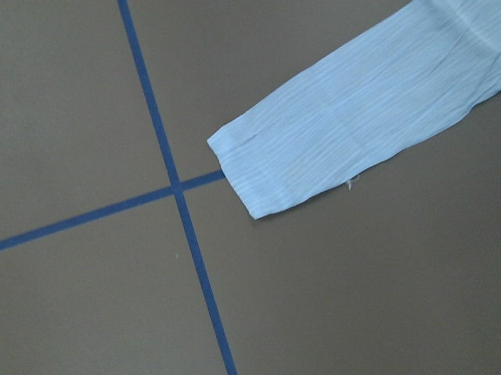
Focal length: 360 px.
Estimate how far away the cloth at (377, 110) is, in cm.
38.4
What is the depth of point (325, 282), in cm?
38.5
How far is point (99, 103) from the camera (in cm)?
39.5
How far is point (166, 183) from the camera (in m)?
0.39
